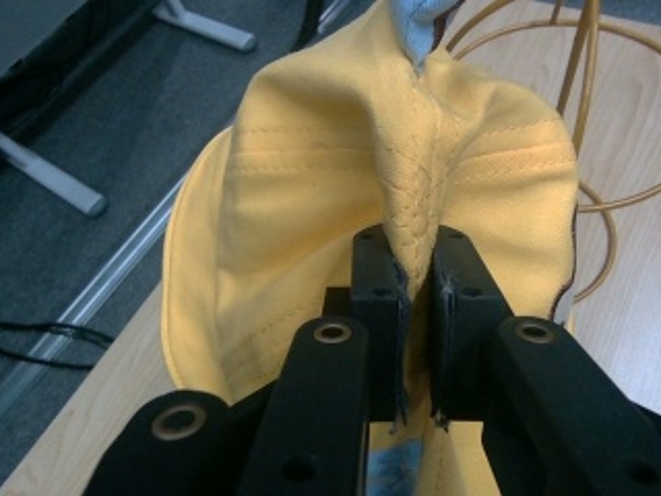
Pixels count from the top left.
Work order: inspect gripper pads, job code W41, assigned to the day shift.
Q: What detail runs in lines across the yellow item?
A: Rows of stitching
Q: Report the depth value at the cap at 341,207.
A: 0.4 feet.
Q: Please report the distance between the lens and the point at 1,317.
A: 4.3 feet.
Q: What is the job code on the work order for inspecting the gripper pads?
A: The job code is W41.
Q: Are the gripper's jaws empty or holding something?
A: Holding something
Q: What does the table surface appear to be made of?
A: Light wood or wood laminate
